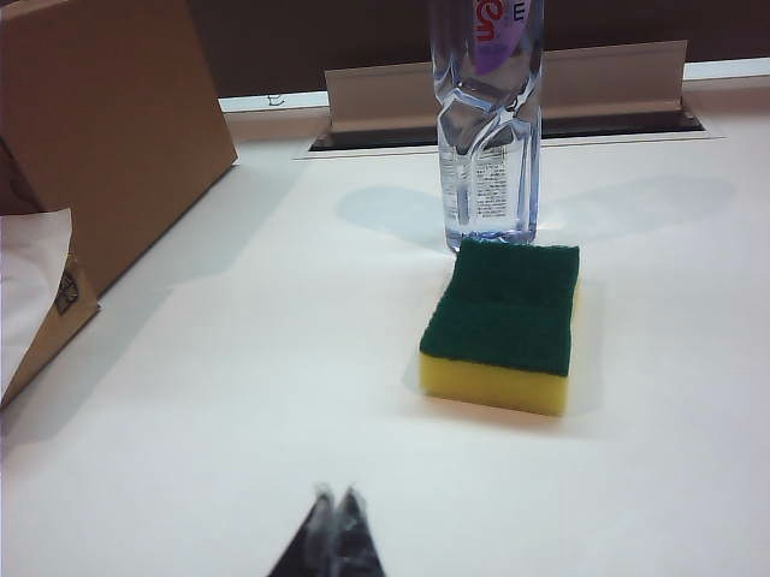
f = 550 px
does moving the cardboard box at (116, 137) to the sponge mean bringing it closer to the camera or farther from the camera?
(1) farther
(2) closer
(2)
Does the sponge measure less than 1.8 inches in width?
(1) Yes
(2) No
(2)
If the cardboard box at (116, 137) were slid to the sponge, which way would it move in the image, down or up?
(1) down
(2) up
(1)
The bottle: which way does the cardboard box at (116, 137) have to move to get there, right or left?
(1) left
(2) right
(2)
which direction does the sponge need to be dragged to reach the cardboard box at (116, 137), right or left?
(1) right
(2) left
(2)
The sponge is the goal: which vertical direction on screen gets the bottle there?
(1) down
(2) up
(1)
